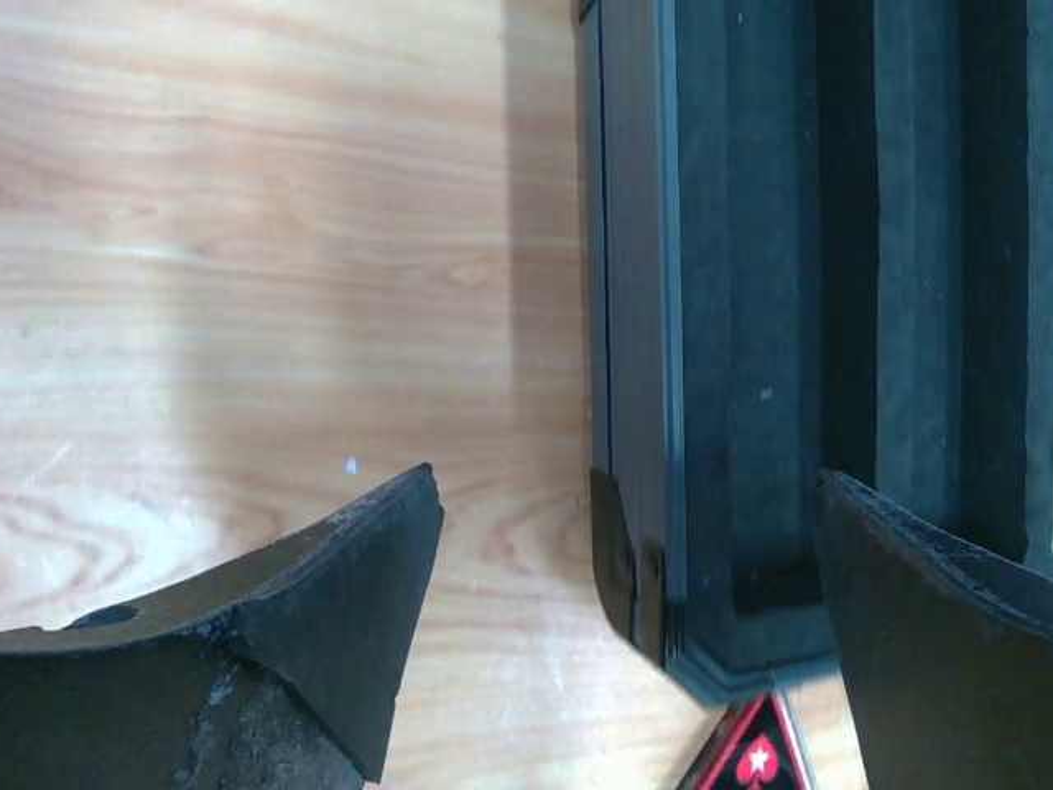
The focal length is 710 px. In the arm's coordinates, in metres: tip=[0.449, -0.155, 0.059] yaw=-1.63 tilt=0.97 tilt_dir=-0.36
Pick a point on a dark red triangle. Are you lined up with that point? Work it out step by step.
Dark red triangle: at (751, 752)
Spot straight below the gripper: (558, 468)
Offset right in the picture ≈ 0.061 m
Offset up in the picture ≈ -0.087 m
Picture right, in the arm's axes = (cos(yaw), sin(yaw)) = (cos(-1.63), sin(-1.63)) = (-0.059, -0.998)
Picture up, in the arm's axes = (-sin(yaw), cos(yaw)) = (0.998, -0.059)
Move = offset right · picture right + offset up · picture up = 0.061 · (-0.059, -0.998) + (-0.087) · (0.998, -0.059) = (-0.090, -0.056) m
Target = tip + move = (0.449, -0.155) + (-0.090, -0.056) = (0.359, -0.211) m
Length of the move = √((-0.090)² + (-0.056)²) = 0.106 m
Lined up (within 0.02 m)? 0.106 ≥ 0.02, so no
